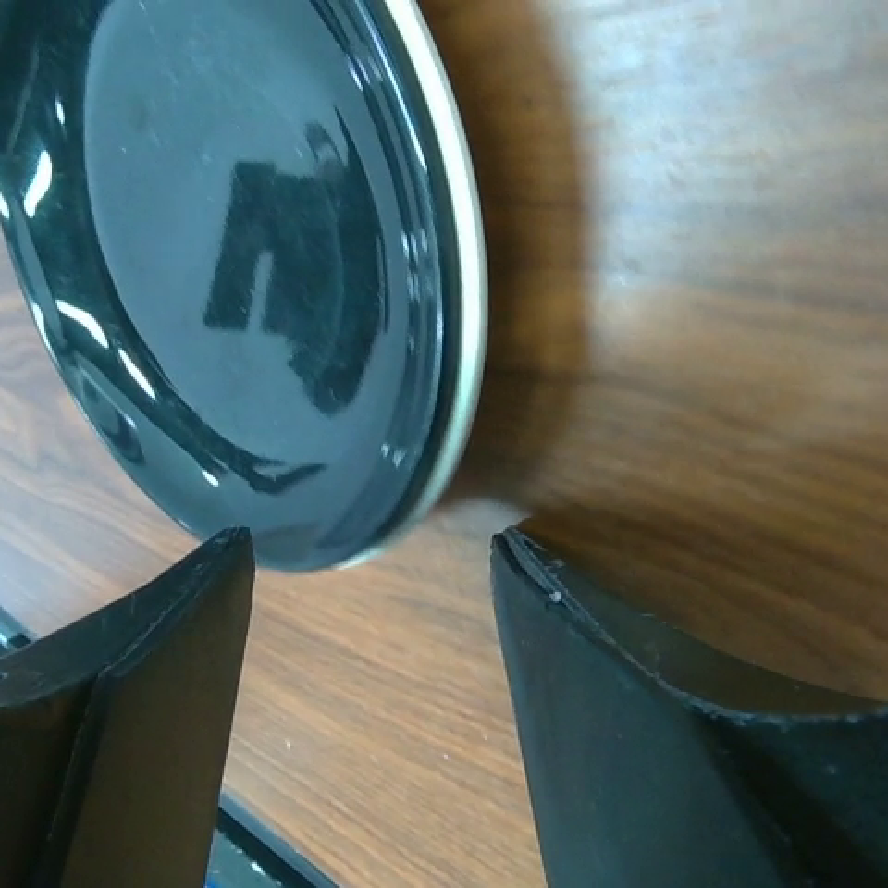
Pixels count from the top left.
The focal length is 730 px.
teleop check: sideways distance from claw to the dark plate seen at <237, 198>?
28 mm to the left
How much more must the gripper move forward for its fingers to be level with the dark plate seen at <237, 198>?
About 55 mm
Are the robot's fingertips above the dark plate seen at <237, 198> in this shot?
No
